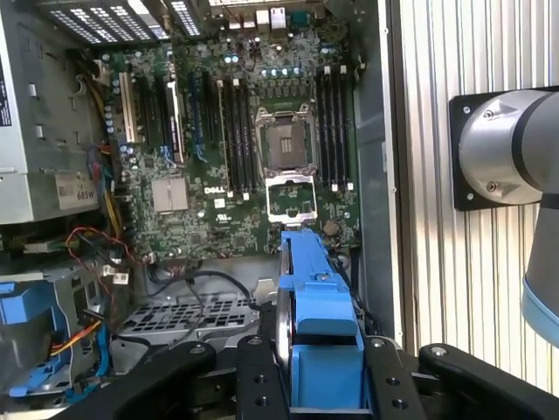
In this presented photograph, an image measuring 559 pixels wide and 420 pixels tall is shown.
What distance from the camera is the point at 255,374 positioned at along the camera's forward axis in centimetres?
9.4

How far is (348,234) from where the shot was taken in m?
0.483

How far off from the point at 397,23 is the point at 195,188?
30.5 cm

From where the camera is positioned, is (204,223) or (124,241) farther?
(204,223)

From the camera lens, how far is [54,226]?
0.421 metres

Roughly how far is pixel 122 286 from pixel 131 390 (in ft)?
1.336

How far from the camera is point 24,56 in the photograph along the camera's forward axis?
0.322 meters

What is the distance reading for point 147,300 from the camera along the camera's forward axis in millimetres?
499

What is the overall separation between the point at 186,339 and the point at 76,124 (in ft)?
0.925

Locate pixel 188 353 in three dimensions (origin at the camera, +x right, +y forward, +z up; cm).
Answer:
(-2.8, 10.4, -4.2)

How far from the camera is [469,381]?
9.7 cm

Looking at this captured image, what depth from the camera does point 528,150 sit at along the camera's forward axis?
1.243 feet

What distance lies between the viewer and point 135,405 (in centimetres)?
8.4

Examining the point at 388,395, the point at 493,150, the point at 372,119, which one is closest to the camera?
the point at 388,395

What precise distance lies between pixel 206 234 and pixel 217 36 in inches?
10.23

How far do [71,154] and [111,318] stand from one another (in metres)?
0.200

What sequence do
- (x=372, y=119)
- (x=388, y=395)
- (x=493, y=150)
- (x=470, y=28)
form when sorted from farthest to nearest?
(x=470, y=28) > (x=493, y=150) > (x=372, y=119) > (x=388, y=395)

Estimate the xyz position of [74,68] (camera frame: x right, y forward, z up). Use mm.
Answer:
(-241, 402, 172)

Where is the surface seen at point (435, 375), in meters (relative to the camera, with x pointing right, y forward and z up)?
(0.049, 0.107, -0.050)

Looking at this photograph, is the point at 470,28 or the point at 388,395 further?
the point at 470,28

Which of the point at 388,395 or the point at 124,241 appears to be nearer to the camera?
the point at 388,395

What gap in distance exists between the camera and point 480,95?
0.479 m

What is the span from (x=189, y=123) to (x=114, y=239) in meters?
0.173
